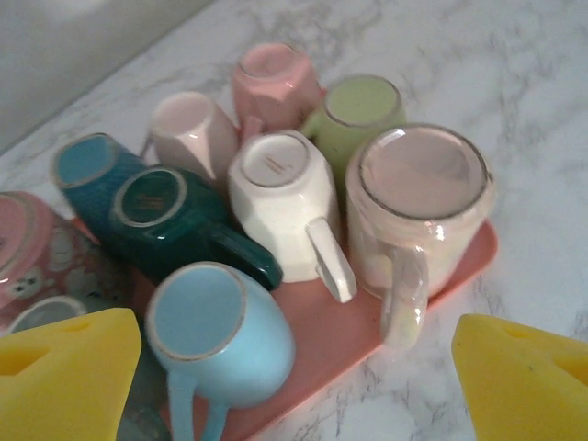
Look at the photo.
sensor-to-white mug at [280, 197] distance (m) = 0.22
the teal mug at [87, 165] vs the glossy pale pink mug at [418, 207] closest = glossy pale pink mug
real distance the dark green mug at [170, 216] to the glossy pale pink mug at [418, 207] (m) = 0.15
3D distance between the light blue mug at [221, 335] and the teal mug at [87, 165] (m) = 0.17
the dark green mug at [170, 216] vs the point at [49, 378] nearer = point at [49, 378]
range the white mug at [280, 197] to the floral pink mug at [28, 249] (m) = 0.16
